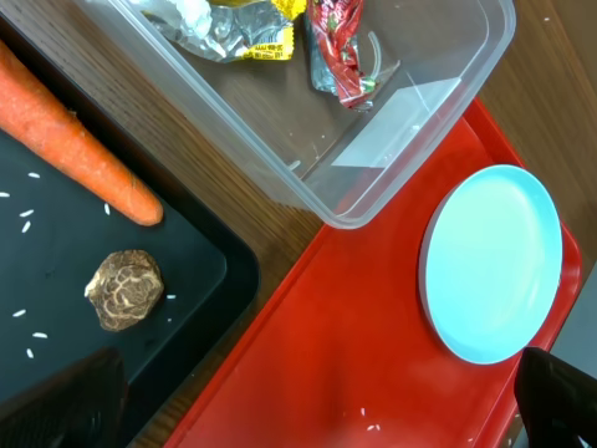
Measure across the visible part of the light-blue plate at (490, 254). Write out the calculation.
Actual span ≈ 18.4 cm
Edge pixels: (490, 167), (490, 362)
Apparent span = 362 − 167 = 195 px
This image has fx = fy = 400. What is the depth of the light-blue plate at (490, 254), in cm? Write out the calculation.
Distance from the camera = focal length × actual span / apparent span = 400 × 18.4 / 195 = 37.7 cm
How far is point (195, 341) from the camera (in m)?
0.250
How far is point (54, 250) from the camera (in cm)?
22.5
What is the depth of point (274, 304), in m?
0.287
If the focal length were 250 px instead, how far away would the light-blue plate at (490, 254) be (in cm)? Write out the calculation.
Distance from the camera = focal length × actual span / apparent span = 250 × 18.4 / 195 = 23.6 cm
